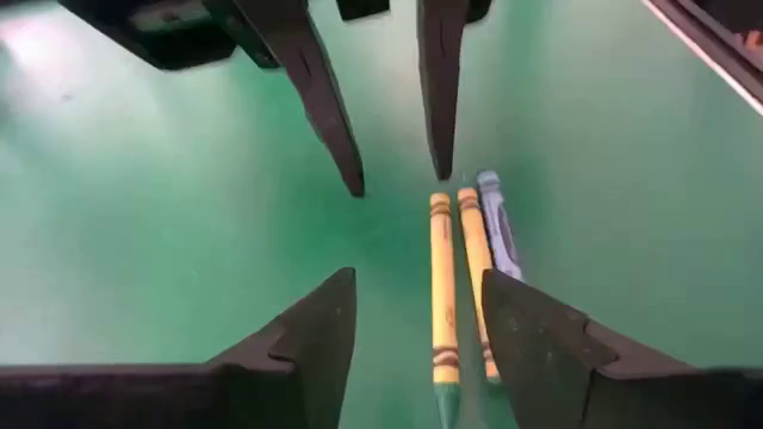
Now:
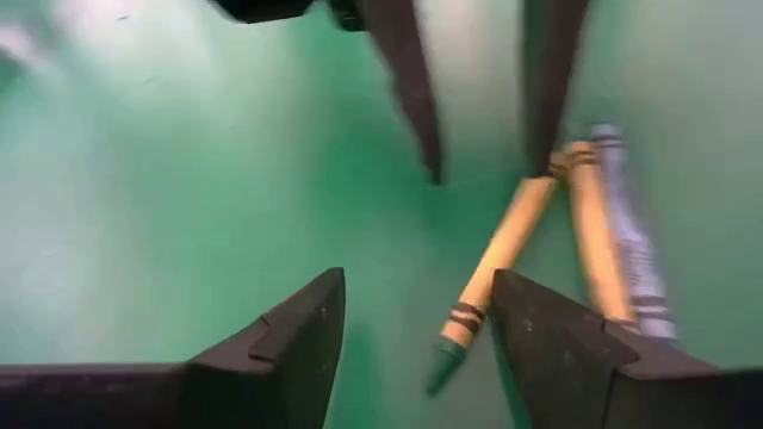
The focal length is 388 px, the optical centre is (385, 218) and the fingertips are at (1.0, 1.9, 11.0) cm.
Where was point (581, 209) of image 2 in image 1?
[473, 249]
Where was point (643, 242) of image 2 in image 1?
[519, 273]
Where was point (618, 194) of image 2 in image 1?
[499, 233]
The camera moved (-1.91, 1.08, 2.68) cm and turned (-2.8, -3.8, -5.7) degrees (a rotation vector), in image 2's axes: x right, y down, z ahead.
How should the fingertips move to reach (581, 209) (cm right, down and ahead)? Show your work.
In image 1: (473, 249)
Lens distortion: small
Without the rotation = (473, 249) rotated by (2.8, 3.8, 5.7) degrees = (497, 240)
Shift in x = 497 - 581 = -84 px
Pixels from centre = 497 - 385 = 112 px
Depth = (focal length * move right - pixels from centre * move ahead) / shift = (388 * (-1.91) - 112 * 2.68) / (-84) = (-741.08 - 300.16) / (-84) = -1041.24 / (-84) = 12.4 cm
Right of the camera = (x - centre x) * depth / focal length = (581 - 385) * 12.4 / 388 = 6.3 cm
Down from the camera = (y - centre y) * depth / focal length = (209 - 218) * 12.4 / 388 = -0.3 cm
Offset = (right, down, depth) - fingertips = (6.3, -0.3, 12.4) - (1.0, 1.9, 11.0) = (5.3, -2.2, 1.4) cm
If I closed now, would that point be between the fingertips? no
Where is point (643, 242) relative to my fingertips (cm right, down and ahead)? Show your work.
In image 1: (519, 273)
Lens distortion: small
Without the rotation = (519, 273) rotated by (2.8, 3.8, 5.7) degrees = (542, 269)
Shift in x = 542 - 643 = -101 px
Pixels from centre = 542 - 385 = 157 px
Depth = (focal length * move right - pixels from centre * move ahead) / shift = (388 * (-1.91) - 157 * 2.68) / (-101) = (-741.08 - 420.76) / (-101) = -1161.84 / (-101) = 11.5 cm
Right of the camera: about 7.8 cm
Down from the camera: about 0.7 cm
Offset = (right, down, depth) - fingertips = (7.8, 0.7, 11.5) - (1.0, 1.9, 11.0) = (6.8, -1.2, 0.5) cm
If I closed now, would that point be between the fingertips? no
